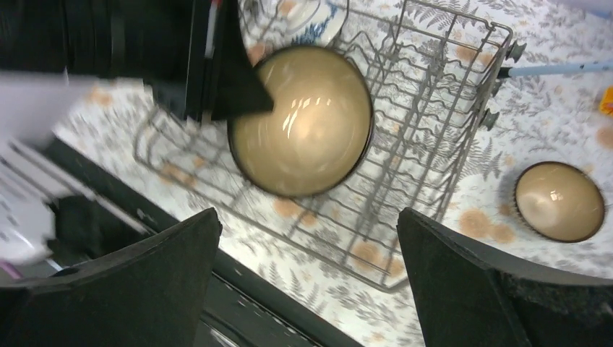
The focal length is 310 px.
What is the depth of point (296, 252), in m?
0.483
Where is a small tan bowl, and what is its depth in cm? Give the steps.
Position in the image: (559, 202)
Edges: (549, 239), (571, 165)
Size in pixels = sqrt((571 - 549)^2 + (239 - 165)^2) = 77 px
Physical size: about 10.9 cm
Distance = focal length * physical size / size in pixels = 310 * 10.9 / 77 = 43.9 cm
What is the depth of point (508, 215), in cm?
47.1
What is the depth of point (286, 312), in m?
0.460
